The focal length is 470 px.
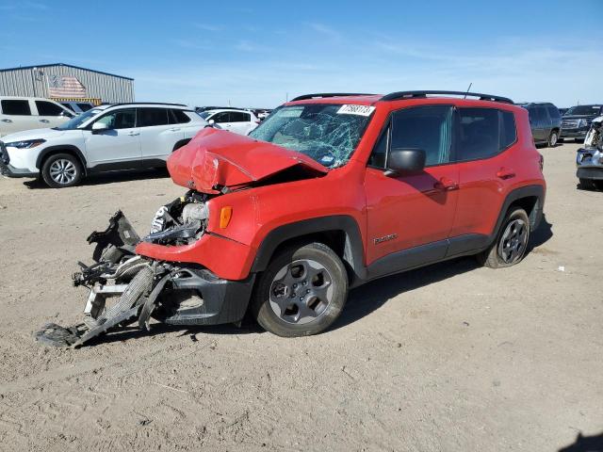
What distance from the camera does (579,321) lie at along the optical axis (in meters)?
4.10

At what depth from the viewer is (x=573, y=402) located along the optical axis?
2.98 m

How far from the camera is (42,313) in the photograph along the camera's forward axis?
4000 millimetres

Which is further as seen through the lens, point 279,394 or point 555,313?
point 555,313

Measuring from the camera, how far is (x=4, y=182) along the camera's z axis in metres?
10.9

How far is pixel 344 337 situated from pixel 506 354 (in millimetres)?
1224

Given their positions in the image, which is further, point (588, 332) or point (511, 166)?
point (511, 166)

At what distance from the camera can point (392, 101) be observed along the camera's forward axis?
3990mm

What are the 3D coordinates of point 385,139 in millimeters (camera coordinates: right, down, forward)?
(699, -714, 3889)

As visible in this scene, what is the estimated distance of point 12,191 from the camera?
968 cm

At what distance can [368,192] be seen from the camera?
3699mm

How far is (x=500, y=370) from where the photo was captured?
333cm

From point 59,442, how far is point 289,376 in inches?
55.0

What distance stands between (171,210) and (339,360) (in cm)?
189

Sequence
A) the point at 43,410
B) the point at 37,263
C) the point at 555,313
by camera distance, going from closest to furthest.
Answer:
the point at 43,410, the point at 555,313, the point at 37,263

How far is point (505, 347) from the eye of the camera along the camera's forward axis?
364 cm

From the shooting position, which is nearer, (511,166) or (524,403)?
(524,403)

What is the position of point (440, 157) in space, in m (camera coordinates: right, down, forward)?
(1.28, -0.63, 4.31)

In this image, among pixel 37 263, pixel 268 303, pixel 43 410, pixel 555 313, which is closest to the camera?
pixel 43 410

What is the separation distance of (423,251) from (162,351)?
2.35 meters

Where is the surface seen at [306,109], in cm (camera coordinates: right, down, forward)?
(5, -113, 456)

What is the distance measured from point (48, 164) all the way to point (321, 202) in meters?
8.52

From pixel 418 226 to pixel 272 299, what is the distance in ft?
4.88
